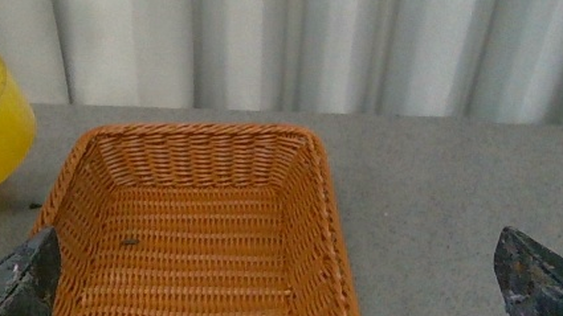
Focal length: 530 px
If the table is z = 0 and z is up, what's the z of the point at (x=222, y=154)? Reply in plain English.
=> Its height is 4.6 cm.
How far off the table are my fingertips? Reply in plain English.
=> The drop is 27.5 cm.
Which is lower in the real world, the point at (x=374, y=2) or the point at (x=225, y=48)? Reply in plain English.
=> The point at (x=225, y=48) is lower.
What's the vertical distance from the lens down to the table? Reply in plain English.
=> The camera is at 34.5 cm.
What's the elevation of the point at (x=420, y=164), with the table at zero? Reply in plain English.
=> Its height is 0.0 cm.
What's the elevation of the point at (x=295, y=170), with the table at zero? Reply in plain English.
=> It's 4.2 cm up.
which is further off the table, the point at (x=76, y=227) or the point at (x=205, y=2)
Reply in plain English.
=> The point at (x=205, y=2) is higher.
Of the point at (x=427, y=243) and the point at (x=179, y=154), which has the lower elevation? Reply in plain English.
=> The point at (x=427, y=243) is lower.
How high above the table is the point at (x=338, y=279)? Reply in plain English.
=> Its height is 6.5 cm.
